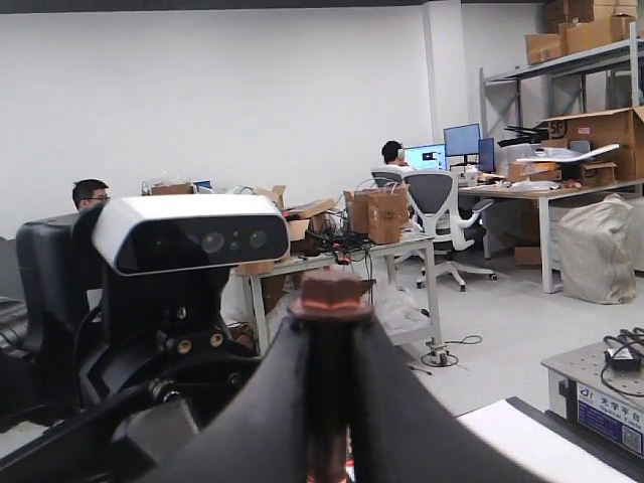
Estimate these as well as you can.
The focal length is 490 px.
Find the difference in distance from the camera, the surface at (x=20, y=183) versus the surface at (x=324, y=415). Roughly is fine.
By about 348 cm.
Find the difference in distance from the camera, the surface at (x=10, y=39) versus the surface at (x=336, y=280). Roughly is fine.
By about 337 cm.
Depth of the surface at (x=61, y=90) from the viewer? Roughly is fine.
The depth is 363 cm.
Estimate the real-world distance between the surface at (x=20, y=183) and the surface at (x=87, y=78). Roughly is fine.
Close to 91 cm.
In this picture, how far from the camera is the surface at (x=242, y=46)? Roughly is fine.
It's about 410 cm away.
Give the depth of the surface at (x=87, y=78) relative to the camera. Roughly is fine.
Approximately 369 cm.
Between the surface at (x=324, y=415) and the surface at (x=61, y=90), how far is it? Roughly is fine.
415 cm or so.
